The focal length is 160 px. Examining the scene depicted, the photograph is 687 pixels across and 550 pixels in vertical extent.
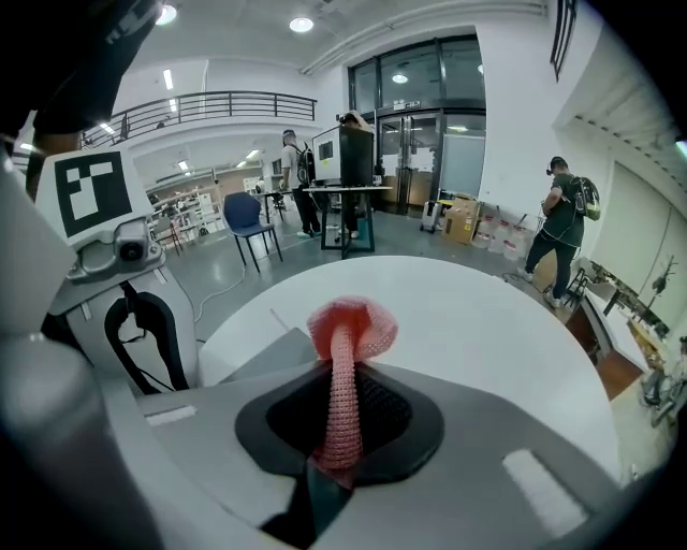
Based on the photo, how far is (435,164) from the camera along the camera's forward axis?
2.952 m

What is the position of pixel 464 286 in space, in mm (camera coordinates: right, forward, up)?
(200, 227, -12)

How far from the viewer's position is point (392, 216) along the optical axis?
3881 millimetres

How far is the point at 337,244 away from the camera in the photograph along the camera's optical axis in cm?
227.4

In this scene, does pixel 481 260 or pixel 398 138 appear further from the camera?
pixel 398 138

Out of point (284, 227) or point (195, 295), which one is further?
point (284, 227)

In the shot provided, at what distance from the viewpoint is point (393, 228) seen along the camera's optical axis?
9.943 ft

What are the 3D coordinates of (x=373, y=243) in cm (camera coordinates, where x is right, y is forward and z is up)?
(40.4, 202.4, 45.4)

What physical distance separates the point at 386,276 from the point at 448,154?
4.274 metres

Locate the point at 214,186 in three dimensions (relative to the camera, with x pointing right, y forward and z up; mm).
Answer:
(-3295, 3227, 2398)

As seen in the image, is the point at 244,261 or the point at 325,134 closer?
the point at 325,134

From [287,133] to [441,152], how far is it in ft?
10.586

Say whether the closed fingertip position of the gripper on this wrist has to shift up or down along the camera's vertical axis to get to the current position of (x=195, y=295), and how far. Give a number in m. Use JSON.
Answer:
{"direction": "down", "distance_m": 0.133}

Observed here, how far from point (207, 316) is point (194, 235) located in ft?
10.870

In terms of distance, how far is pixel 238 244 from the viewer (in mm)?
1722

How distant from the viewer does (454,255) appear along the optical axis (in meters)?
2.048

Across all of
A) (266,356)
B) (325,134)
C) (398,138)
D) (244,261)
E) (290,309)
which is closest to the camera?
(266,356)

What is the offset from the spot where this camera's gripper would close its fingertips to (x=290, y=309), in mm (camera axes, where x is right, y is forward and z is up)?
(-54, 80, 16)

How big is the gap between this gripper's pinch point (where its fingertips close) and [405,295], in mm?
145

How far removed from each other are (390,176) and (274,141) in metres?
3.879

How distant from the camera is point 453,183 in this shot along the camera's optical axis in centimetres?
286.0

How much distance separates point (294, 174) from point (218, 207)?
333.9 cm

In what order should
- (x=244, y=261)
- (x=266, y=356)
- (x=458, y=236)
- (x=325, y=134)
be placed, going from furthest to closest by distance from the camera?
(x=458, y=236) > (x=244, y=261) > (x=325, y=134) > (x=266, y=356)

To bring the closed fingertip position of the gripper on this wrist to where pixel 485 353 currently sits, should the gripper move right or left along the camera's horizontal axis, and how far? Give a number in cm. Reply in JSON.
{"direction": "right", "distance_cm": 16.1}

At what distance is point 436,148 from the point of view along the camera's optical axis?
9.046 feet

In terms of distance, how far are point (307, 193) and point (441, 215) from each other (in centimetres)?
255.5

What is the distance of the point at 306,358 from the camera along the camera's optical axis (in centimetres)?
12.3
